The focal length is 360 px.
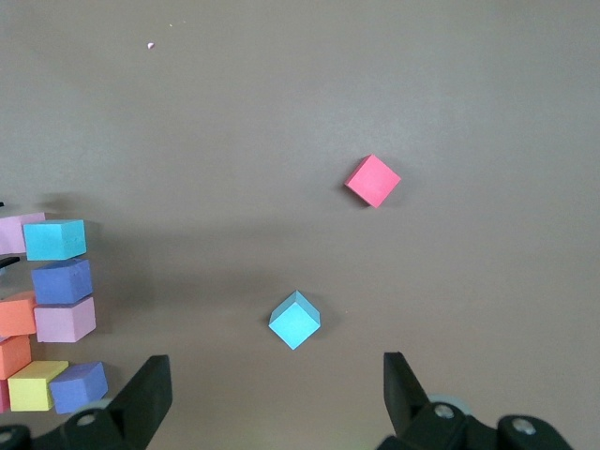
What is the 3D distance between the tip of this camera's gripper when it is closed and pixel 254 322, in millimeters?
501

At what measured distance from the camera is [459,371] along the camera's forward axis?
2.147ft

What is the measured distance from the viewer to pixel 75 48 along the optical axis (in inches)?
23.09

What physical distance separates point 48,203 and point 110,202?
11.0cm

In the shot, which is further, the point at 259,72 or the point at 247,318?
the point at 247,318

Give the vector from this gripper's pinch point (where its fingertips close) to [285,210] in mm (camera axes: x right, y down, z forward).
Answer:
(-18, -87, 455)

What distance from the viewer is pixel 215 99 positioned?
59.5cm

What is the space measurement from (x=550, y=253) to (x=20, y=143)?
3.043ft

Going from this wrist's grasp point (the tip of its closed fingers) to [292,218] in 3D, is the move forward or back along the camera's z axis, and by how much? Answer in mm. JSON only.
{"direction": "forward", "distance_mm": 457}

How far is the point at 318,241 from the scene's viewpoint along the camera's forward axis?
0.625 m

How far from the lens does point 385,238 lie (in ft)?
2.043

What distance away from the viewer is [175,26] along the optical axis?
0.579 meters

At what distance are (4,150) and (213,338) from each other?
0.482m

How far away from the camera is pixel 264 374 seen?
661 mm

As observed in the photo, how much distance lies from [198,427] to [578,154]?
82.9cm

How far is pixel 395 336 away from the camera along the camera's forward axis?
647 millimetres

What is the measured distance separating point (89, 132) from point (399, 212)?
540 mm

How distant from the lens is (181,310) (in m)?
0.647

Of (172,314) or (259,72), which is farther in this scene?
(172,314)

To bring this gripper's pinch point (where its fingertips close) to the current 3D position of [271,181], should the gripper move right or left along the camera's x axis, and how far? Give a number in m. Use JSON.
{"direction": "left", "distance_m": 0.041}

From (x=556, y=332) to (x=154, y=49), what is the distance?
33.24 inches

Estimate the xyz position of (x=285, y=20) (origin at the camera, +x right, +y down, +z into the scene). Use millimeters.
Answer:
(-27, -330, 576)

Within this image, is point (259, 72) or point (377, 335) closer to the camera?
point (259, 72)

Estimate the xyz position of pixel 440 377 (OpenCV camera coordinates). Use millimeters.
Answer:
(251, 275, 656)

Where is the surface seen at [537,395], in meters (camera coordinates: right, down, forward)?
(0.432, 0.309, 0.658)
